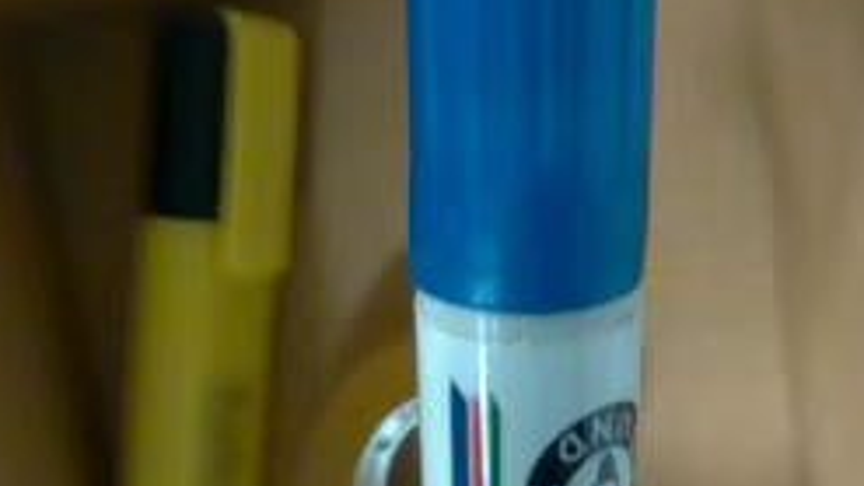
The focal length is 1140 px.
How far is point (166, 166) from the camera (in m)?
0.191
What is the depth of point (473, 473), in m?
0.070
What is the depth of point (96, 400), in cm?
21.0
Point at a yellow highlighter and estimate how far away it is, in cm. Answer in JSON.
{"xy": [225, 54], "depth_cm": 18.8}
